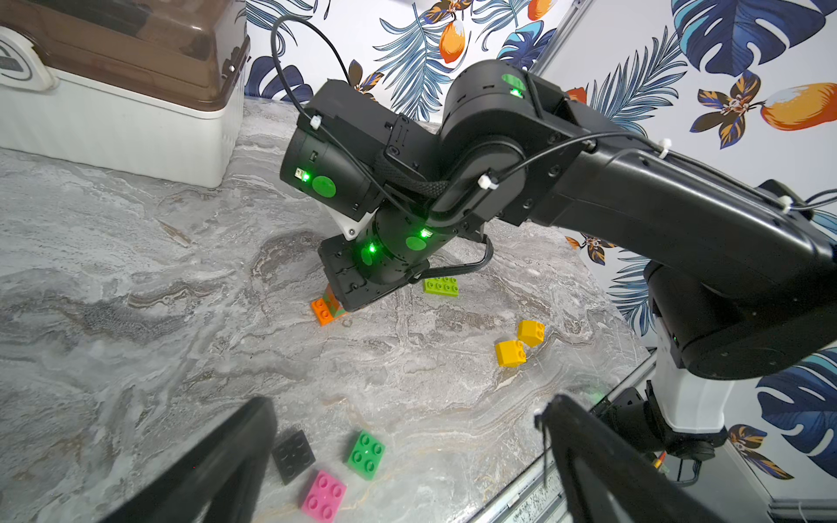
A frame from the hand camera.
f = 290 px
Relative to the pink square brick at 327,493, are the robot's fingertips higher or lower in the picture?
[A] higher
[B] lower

A

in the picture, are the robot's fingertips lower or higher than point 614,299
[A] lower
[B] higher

A

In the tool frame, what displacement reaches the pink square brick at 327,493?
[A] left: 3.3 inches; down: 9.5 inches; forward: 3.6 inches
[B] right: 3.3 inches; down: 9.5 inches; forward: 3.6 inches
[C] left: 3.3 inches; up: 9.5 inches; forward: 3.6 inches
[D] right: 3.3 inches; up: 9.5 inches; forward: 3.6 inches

A

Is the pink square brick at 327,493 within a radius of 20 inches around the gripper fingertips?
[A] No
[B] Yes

B

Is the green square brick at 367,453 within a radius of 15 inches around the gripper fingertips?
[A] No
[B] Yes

B

